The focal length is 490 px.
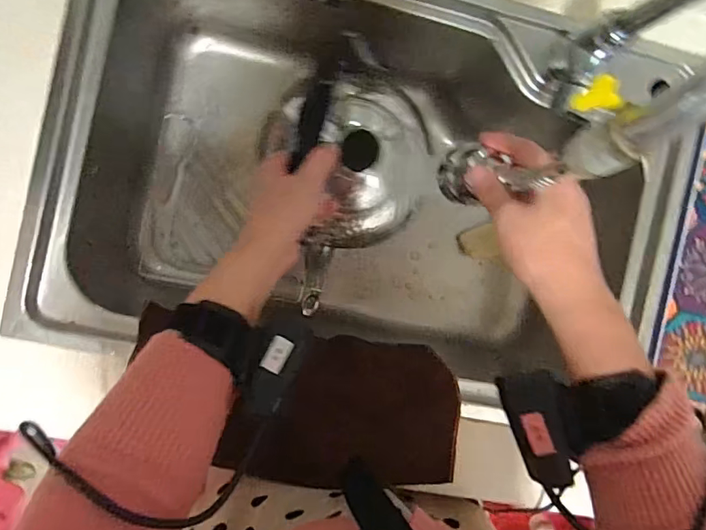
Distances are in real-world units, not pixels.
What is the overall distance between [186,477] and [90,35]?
16.68 inches

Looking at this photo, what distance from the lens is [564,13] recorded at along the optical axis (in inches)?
21.16

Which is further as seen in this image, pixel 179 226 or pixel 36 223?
pixel 179 226

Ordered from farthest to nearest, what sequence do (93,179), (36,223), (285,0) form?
(285,0) → (93,179) → (36,223)

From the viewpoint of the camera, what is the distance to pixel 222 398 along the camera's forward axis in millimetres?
326

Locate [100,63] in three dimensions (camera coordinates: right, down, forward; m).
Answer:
(-0.255, -0.204, 0.483)

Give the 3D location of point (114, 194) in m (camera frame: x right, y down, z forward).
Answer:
(-0.284, -0.084, 0.576)

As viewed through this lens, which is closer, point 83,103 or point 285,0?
point 83,103

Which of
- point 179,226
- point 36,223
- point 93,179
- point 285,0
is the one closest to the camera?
point 36,223

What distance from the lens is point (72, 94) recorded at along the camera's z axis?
1.543 ft

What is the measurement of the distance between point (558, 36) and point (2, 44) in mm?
586

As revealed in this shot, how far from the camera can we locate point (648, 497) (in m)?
0.284

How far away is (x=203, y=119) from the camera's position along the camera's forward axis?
67.3 centimetres

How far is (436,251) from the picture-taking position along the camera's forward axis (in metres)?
0.742

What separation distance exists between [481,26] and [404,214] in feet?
0.724

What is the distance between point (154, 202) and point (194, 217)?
0.055m

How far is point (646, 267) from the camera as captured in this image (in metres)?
0.571

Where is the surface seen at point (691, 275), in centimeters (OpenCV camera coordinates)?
(38.9, 1.1, 57.8)

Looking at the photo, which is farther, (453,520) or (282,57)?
(282,57)

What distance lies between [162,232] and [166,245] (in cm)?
1.9

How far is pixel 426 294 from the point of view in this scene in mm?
744

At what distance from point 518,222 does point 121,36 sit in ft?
1.490

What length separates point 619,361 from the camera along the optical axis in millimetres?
301
